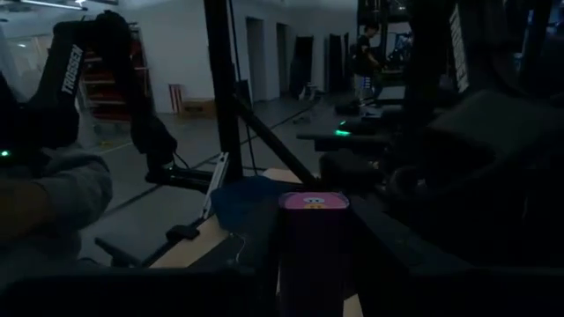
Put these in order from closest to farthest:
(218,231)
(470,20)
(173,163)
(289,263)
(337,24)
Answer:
1. (289,263)
2. (470,20)
3. (218,231)
4. (173,163)
5. (337,24)

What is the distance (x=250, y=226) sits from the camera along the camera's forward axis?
0.077 metres

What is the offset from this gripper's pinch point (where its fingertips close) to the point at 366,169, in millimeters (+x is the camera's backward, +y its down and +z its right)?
(-83, -13, 45)

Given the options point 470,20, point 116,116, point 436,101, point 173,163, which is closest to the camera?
point 470,20

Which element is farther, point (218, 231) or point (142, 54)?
point (142, 54)

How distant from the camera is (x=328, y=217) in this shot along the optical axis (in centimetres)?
9.1

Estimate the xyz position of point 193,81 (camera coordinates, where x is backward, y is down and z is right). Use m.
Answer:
(-4.844, -1.354, -1.538)

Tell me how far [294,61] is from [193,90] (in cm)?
194.2

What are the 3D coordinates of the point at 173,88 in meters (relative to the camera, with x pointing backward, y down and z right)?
(-4.889, -1.247, -1.903)

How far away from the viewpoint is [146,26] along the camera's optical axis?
462.8 cm

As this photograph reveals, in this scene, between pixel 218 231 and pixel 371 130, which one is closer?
pixel 218 231

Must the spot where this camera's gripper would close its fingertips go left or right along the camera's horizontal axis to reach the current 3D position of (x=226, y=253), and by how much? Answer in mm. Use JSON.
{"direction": "left", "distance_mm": 23}

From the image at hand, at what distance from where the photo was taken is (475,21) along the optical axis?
263 mm

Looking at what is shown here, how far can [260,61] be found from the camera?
213.16 inches

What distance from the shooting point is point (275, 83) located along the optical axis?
5.543 meters

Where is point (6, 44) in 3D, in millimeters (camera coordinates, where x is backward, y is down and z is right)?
(-3656, -1505, -3579)

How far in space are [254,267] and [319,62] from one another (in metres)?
5.623

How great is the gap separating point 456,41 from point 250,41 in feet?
18.141

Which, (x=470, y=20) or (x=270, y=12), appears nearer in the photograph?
(x=470, y=20)

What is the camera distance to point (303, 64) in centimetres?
536.8

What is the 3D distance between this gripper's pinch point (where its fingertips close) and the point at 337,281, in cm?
2.7

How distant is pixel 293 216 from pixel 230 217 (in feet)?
1.460

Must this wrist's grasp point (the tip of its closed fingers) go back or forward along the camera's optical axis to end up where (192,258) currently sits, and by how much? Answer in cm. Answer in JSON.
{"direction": "forward", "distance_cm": 35.9}

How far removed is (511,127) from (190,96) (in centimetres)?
520.6

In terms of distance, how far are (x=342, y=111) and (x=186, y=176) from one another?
0.722 metres

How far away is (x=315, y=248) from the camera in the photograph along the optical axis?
3.62 inches

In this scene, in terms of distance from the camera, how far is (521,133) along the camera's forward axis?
11.6 cm
